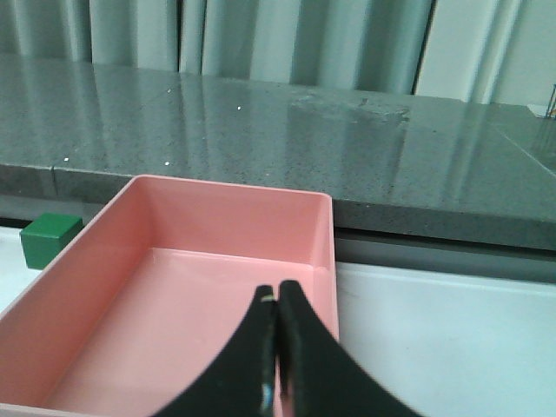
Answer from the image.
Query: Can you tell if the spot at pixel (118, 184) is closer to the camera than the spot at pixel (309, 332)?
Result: No
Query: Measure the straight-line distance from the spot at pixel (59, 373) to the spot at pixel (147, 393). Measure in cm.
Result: 7.8
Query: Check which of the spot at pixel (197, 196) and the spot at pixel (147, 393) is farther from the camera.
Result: spot at pixel (197, 196)
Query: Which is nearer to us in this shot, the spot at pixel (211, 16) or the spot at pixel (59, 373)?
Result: spot at pixel (59, 373)
